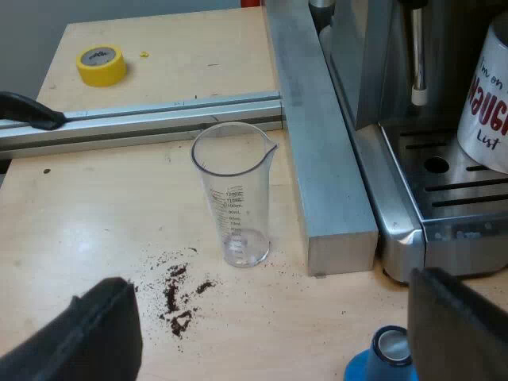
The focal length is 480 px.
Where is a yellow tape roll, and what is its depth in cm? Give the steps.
Location: (101, 65)
Opposite edges: (79, 72), (123, 59)
Size in the image = sqrt((123 - 79)^2 + (72 - 59)^2) = 46 px
True size: about 5.3 cm
Distance from the camera = focal length * true size / size in the image = 480 * 5.3 / 46 = 55.3 cm
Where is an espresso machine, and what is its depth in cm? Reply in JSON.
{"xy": [402, 59], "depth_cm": 37.3}
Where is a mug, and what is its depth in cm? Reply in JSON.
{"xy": [482, 132], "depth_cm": 35.9}
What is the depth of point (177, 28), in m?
0.661
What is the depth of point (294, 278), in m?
0.387
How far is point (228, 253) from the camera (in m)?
0.390
